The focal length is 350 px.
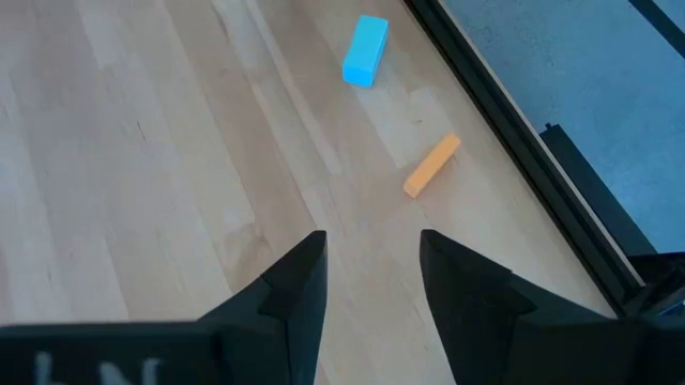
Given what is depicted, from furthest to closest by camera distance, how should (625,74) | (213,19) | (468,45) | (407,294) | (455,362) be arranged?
(625,74), (213,19), (468,45), (407,294), (455,362)

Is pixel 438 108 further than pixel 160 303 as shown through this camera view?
Yes

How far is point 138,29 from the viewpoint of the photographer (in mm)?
393

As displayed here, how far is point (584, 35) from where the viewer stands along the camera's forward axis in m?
1.28

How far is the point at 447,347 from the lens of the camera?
3.39 inches

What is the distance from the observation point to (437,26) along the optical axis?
36.0 cm

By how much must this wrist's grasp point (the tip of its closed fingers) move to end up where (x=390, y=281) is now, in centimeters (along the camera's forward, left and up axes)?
(20.1, -3.4, -6.3)

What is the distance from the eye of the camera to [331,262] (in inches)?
12.45

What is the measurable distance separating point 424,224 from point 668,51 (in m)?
1.54

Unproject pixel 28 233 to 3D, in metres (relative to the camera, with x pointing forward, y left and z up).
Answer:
(0.336, 0.305, -0.042)

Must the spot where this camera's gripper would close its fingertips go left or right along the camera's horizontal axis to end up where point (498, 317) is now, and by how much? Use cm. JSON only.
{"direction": "right", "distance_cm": 1.9}

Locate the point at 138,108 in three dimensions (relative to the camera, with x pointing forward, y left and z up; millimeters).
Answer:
(366, 215, 88)

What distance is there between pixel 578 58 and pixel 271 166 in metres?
1.39

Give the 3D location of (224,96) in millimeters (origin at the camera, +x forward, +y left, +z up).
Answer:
(365, 122, 100)

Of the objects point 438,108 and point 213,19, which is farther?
point 213,19

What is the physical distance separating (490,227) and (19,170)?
47.4 cm

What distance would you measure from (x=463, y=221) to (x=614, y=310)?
0.14m

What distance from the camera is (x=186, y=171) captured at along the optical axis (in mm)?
345

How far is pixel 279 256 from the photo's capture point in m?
0.32

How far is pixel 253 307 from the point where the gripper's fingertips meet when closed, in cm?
5.5

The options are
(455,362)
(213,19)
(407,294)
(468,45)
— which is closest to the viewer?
(455,362)

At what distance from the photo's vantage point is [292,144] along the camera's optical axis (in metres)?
0.35

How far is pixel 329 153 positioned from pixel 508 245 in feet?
0.62

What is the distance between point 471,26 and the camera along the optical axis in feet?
4.27

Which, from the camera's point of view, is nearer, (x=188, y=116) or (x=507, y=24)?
(x=188, y=116)

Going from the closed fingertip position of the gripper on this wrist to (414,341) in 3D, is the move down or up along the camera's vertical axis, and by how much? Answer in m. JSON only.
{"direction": "down", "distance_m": 0.111}

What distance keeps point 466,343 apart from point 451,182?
269 millimetres
